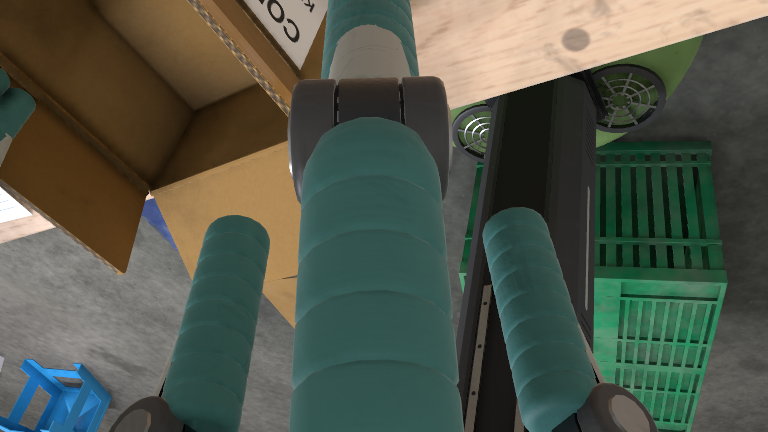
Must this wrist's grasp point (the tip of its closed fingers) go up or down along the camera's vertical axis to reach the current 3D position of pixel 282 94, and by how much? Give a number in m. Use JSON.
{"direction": "up", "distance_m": 0.044}

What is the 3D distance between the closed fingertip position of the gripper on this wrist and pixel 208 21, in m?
0.138

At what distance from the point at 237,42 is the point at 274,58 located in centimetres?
5.6

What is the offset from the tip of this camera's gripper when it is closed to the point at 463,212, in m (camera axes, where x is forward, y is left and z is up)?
(1.627, -0.201, 0.006)

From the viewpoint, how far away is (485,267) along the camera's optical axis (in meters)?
0.897

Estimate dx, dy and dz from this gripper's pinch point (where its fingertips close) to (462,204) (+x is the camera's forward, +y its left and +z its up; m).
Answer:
(1.605, -0.196, 0.026)

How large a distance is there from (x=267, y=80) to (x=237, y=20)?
4.1 centimetres

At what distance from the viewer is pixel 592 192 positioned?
3.231 ft

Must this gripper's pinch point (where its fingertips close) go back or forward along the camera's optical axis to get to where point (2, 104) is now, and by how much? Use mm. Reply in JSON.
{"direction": "forward", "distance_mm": 166}

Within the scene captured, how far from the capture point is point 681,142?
144.7 centimetres

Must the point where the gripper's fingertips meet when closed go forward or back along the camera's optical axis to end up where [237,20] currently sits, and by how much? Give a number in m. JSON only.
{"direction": "forward", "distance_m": 0.150}

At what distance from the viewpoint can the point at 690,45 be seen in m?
1.027

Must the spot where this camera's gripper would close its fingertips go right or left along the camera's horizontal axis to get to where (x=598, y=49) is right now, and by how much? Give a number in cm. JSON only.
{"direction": "right", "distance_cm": 12.0}

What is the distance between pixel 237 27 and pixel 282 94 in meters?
0.033

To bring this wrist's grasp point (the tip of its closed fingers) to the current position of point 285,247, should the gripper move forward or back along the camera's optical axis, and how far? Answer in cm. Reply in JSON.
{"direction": "forward", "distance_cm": 26.6}

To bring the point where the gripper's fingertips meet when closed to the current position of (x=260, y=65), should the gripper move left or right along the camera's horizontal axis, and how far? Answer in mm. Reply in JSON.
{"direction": "left", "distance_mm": 45}

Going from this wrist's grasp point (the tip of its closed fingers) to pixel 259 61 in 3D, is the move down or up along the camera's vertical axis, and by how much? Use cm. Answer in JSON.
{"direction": "up", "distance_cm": 5.7}

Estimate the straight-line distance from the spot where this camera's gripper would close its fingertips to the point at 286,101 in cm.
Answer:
14.4

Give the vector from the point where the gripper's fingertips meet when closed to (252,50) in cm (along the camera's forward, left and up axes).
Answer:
(13.6, 4.9, 6.1)

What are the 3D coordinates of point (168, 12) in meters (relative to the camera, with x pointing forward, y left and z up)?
(0.420, 0.129, 0.122)
